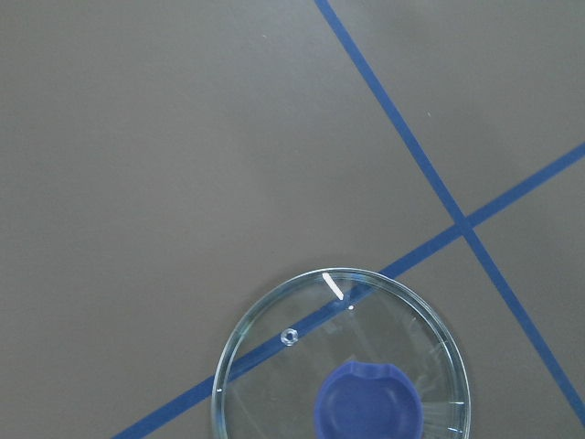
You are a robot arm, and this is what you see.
**quick q: the point at (416, 75) under 6.6 in from the cam? (Y/N)**
N.

**Is the point at (143, 289) in excess of 20 in from the lens? (Y/N)**
N.

**Can you estimate how far the point at (534, 345) is from the point at (338, 358)?**
Just about 6.0 in.

**For this image, determine the depth of the point at (338, 358).**
11.6 in or so.

**Say the depth of the point at (420, 141).**
13.4 in, roughly.

